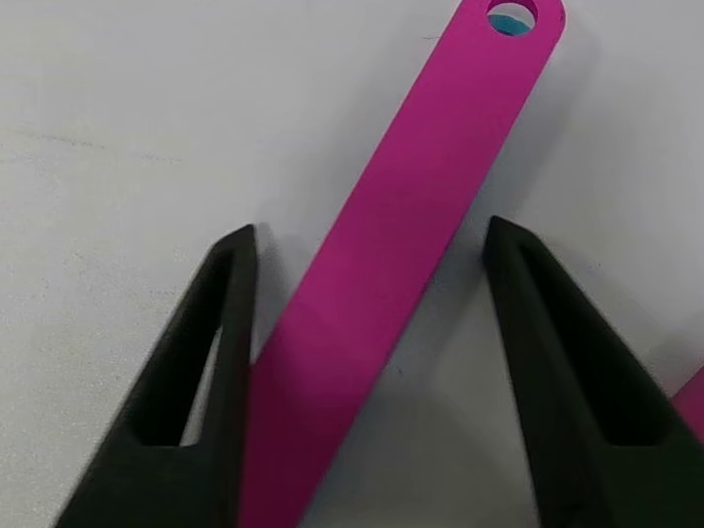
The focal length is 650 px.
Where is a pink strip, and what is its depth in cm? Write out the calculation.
Position in the image: (344, 317)
Endpoints: (328, 236), (424, 288)
Size in the image = sqrt((424 - 328)**2 + (288 - 236)**2) = 109 px
True size ~ 1.9 cm
Depth = focal length * true size / size in the image = 650 * 1.9 / 109 = 11.3 cm
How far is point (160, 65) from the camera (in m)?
0.140
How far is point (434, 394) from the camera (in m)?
0.123
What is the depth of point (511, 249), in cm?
11.9
